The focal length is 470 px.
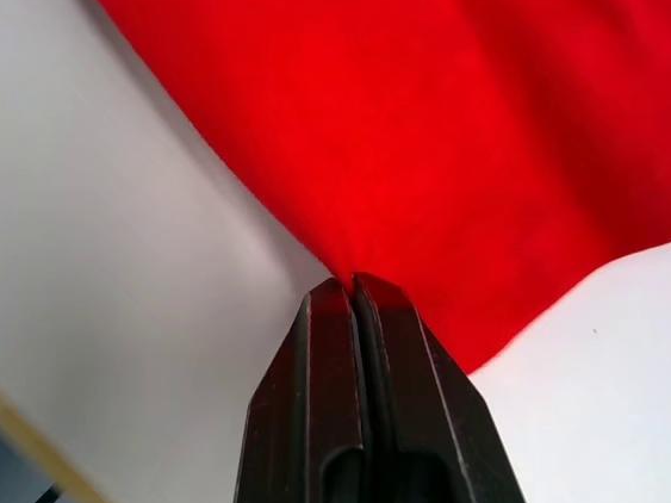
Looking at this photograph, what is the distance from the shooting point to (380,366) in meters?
0.065

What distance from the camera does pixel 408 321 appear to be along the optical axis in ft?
0.236

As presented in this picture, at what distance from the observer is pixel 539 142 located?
0.118 metres

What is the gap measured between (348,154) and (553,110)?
57 mm

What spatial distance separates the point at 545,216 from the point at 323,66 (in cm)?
6.5

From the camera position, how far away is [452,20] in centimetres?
11.2

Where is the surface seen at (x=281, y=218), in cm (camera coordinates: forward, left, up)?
(9.6, 1.1, 0.7)

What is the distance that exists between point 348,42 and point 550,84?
0.053m

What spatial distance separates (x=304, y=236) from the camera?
0.317 feet

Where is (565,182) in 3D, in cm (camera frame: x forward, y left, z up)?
(11.9, -5.8, 1.7)

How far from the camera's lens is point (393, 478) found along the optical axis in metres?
0.058

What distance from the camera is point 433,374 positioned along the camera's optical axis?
6.5 centimetres

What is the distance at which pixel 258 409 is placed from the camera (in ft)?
0.203

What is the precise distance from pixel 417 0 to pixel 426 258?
0.061 m

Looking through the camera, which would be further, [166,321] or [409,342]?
[166,321]

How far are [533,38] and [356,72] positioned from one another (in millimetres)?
47

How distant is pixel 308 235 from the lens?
0.097 meters

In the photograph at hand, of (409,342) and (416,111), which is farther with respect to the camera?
(416,111)

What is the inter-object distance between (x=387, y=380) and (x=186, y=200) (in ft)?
0.210

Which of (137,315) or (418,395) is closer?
(418,395)

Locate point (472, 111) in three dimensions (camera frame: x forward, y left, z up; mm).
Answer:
(115, -34, 35)
